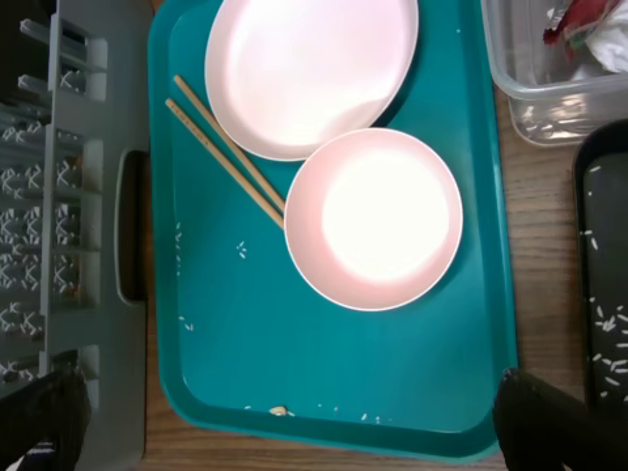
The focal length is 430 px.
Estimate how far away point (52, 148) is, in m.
0.361
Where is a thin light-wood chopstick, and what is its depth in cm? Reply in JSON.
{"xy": [172, 105], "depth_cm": 41.7}
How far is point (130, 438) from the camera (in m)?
0.402
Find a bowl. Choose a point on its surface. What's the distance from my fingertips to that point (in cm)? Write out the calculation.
Where the fingertips would meet: at (288, 389), depth ≈ 9.5 cm
Bowl: at (373, 209), depth ≈ 31.9 cm
Forward = object depth − fingertip depth = 31.9 − 9.5 = 22.4 cm
Right of the fingertips ≈ 6.3 cm
Down from the fingertips ≈ -5.3 cm
Straight-line distance = √(forward² + right² + down²) = √(22.4² + 6.3² + (-5.3)²) = 23.9 cm
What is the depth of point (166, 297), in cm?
41.0
